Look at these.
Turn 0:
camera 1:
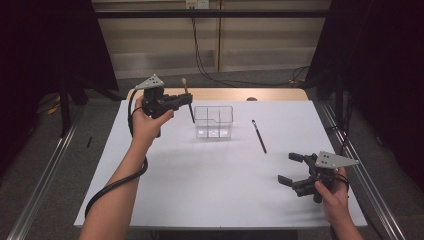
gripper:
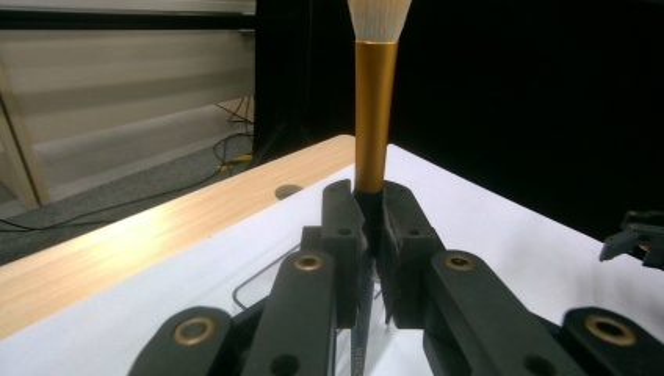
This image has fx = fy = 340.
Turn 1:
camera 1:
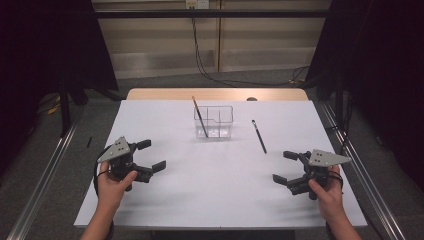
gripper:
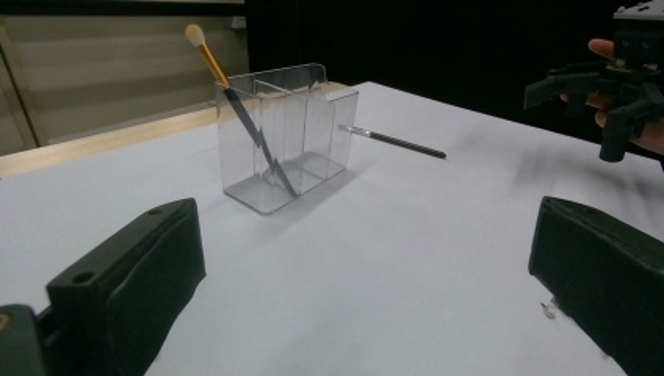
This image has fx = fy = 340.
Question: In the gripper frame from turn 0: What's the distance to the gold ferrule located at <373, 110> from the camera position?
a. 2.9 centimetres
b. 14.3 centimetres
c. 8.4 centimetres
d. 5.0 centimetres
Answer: c

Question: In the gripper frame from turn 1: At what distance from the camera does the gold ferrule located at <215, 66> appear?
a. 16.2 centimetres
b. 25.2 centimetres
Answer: b

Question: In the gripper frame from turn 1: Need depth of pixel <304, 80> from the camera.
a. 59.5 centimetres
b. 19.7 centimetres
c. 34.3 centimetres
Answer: c

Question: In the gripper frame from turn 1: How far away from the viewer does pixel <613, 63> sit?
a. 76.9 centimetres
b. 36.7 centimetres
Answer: b

